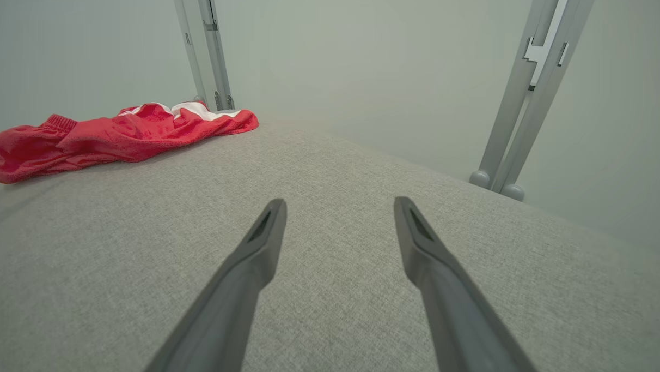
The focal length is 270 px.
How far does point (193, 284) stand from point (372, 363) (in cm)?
12.8

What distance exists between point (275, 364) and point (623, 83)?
22.97 inches

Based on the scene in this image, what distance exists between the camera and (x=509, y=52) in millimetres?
471

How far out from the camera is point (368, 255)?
205 millimetres

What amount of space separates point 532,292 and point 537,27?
1.537 feet

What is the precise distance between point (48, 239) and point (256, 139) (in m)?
0.250

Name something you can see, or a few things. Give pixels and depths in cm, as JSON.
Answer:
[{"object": "frame posts", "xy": [526, 99], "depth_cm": 48.1}]

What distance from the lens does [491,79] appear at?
0.507 metres

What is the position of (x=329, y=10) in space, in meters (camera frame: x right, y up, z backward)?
(-0.001, 0.446, -0.675)

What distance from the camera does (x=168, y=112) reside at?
456 millimetres

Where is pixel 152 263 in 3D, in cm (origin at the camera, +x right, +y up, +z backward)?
(-13.4, -5.9, -20.2)

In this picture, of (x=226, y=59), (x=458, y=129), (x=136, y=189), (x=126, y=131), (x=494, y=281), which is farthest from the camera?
(x=226, y=59)

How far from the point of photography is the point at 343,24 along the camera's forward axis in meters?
0.665

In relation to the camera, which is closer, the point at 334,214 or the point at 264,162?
the point at 334,214

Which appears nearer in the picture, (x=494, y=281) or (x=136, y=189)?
(x=494, y=281)

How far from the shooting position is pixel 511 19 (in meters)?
0.450

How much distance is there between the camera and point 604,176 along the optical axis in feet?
1.444

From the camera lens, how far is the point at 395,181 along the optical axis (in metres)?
0.302
